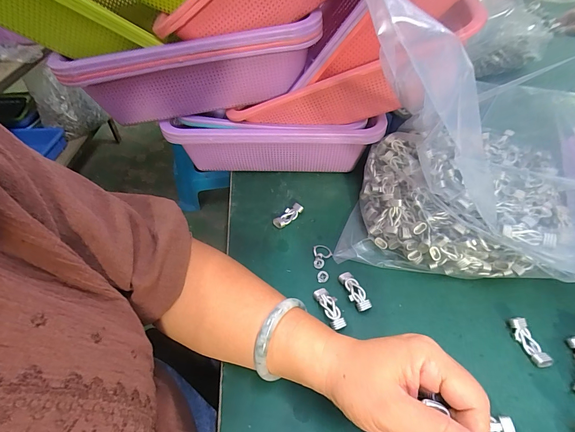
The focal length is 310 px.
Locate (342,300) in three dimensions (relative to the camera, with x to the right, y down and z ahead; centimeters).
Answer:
(5.8, 9.0, 32.9)

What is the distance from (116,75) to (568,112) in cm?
52.2

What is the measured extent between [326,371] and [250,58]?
0.31 m

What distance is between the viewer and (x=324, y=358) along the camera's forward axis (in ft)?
0.73

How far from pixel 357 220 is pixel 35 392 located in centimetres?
35.0

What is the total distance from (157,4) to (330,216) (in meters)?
0.31

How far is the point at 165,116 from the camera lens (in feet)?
1.30

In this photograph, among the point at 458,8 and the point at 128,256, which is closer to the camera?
the point at 128,256

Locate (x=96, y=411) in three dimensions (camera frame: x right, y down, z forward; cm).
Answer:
(-10.1, 10.3, 16.3)

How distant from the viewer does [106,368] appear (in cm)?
17.7

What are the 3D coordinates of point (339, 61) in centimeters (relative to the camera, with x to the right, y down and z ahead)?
(5.8, -17.1, 34.5)

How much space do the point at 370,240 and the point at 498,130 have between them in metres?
0.26

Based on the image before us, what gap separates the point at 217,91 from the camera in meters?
0.38

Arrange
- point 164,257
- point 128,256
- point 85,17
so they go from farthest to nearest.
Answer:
point 85,17 → point 164,257 → point 128,256

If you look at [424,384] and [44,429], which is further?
[424,384]

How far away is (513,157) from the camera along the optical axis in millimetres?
412

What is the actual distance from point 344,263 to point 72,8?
37.1 centimetres

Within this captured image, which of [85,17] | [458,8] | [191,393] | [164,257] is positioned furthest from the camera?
[191,393]

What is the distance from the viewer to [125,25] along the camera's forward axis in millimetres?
303

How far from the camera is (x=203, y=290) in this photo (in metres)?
0.27

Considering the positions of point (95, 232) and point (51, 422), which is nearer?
point (51, 422)

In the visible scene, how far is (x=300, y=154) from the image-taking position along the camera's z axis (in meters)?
0.42

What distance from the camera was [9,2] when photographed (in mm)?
287
